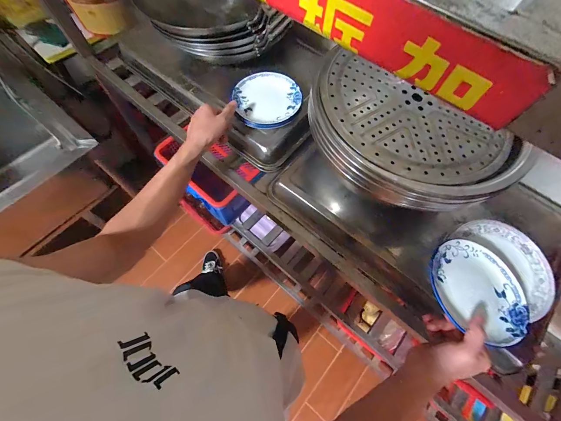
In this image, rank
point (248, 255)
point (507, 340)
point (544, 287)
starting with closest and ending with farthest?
point (507, 340), point (544, 287), point (248, 255)

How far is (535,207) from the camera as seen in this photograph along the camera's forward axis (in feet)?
1.69

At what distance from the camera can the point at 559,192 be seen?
21.35 inches

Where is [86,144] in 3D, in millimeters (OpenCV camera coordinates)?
(-616, -211, 816)

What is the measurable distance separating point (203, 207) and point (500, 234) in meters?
1.12

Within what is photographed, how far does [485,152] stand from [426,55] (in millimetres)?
343

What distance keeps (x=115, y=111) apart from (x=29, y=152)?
37.3 centimetres

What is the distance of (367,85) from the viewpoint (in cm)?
42.9

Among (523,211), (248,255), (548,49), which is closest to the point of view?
(548,49)

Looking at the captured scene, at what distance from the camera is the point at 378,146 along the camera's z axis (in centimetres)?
38.8

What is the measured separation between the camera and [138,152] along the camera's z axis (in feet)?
4.37

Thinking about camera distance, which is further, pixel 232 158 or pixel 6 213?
pixel 6 213

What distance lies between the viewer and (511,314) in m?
0.39

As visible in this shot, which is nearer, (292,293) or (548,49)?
(548,49)

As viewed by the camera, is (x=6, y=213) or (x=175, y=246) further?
(x=175, y=246)

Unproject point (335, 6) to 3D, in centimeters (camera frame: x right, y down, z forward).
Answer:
(3.5, -13.0, 16.4)

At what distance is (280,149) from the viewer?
58.1cm

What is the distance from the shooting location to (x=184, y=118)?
2.072 feet

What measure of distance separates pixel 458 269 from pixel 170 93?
2.381 ft

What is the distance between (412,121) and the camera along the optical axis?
0.41m

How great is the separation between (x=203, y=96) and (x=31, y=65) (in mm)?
753

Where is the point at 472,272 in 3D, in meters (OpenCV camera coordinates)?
(0.315, 0.102, 0.421)

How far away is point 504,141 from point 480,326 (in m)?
0.29
